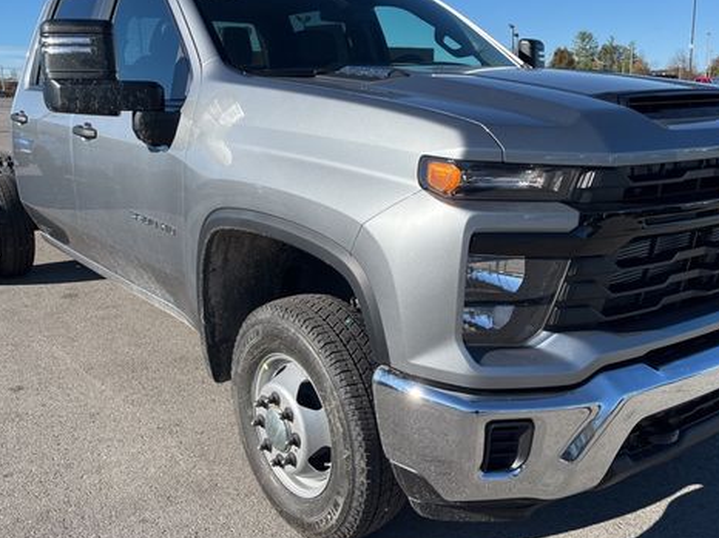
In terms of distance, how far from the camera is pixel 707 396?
2406mm

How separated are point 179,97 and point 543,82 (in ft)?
4.73

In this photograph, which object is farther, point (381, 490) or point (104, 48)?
point (104, 48)

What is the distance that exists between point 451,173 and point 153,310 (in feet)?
12.2

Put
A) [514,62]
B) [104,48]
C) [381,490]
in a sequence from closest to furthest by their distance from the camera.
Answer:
[381,490], [104,48], [514,62]

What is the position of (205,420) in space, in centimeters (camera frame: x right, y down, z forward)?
(-70, 69, 369)

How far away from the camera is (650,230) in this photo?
2.13 metres

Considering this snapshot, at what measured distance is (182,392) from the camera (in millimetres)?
4003

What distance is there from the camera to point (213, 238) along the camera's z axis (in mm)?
2936

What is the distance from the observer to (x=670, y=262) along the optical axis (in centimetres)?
225

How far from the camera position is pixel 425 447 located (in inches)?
84.2

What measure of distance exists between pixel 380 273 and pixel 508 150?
0.47 meters

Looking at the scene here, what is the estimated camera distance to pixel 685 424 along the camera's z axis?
2392 mm

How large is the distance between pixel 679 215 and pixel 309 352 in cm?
115

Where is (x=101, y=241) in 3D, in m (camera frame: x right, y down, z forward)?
(-1.30, -0.14, 4.09)

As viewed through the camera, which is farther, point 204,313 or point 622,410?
point 204,313

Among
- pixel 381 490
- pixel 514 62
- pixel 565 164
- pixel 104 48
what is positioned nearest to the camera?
pixel 565 164

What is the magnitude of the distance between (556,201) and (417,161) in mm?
371

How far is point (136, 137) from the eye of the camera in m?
3.38

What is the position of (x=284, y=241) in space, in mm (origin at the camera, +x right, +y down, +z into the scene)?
(-235, -88, 2540)

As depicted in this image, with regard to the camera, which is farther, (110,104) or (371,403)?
(110,104)

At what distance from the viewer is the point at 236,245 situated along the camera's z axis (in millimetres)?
2987

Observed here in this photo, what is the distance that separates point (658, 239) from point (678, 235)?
0.09m
